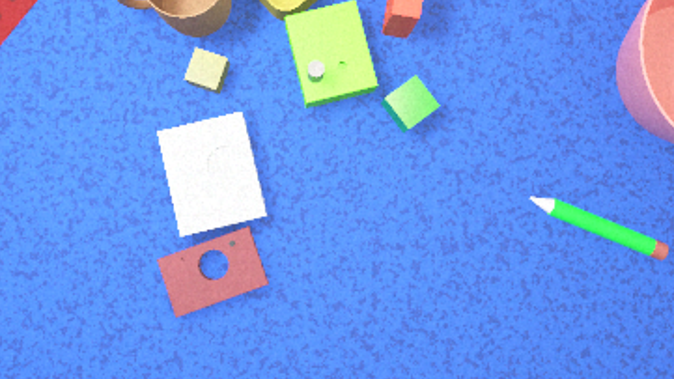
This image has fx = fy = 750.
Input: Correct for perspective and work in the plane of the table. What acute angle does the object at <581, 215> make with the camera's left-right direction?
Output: 22°
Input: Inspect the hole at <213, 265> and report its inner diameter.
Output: 2.9 centimetres
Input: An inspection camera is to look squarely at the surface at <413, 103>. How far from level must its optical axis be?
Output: 90°
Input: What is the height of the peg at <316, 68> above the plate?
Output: 3.4 centimetres
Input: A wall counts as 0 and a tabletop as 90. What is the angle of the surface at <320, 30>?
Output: 90°
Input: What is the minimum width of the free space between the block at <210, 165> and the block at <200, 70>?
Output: 2.6 centimetres
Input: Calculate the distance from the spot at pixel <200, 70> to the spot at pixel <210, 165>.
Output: 9.3 centimetres
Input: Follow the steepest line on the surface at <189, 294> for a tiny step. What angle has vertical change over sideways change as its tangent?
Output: 0°
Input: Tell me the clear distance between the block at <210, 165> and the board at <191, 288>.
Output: 0.6 centimetres
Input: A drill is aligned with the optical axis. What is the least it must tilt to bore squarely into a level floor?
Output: 3°
